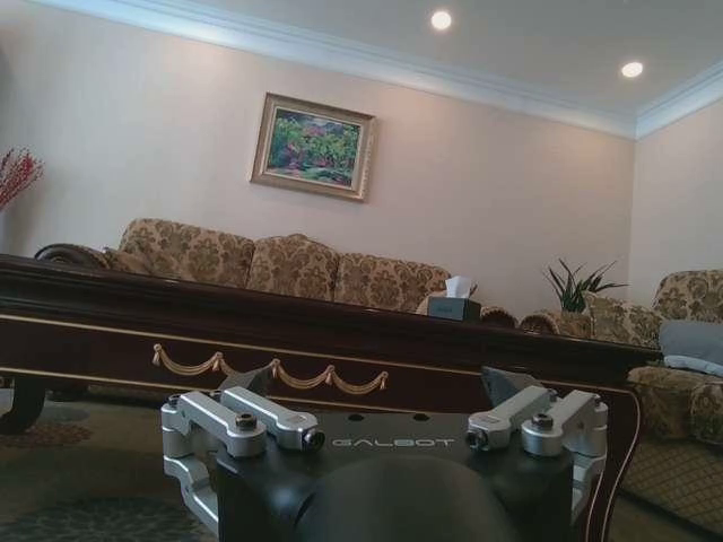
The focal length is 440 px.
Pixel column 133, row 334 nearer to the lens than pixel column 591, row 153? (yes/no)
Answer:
yes
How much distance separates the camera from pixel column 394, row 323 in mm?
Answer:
Roughly 869 millimetres from the viewpoint.
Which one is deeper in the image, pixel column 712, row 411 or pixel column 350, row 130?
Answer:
Pixel column 350, row 130 is the farther one.
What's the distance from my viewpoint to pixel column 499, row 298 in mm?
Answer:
Around 3150 millimetres.
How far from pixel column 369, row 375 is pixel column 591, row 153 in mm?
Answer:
My estimate is 3391 millimetres.
